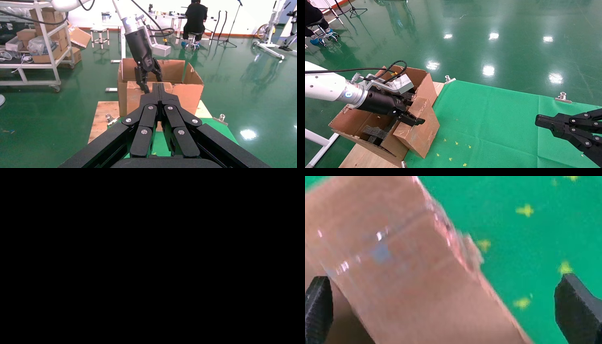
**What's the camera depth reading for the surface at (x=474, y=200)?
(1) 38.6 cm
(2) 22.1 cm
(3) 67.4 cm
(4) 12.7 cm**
1

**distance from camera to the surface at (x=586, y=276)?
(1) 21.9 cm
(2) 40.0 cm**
2

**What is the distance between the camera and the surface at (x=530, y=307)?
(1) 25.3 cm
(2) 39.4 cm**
2

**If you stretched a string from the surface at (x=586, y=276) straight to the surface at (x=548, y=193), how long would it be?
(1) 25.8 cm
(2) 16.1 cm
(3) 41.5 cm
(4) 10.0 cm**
4

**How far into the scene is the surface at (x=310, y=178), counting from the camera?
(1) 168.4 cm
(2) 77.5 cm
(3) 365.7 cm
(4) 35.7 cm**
4

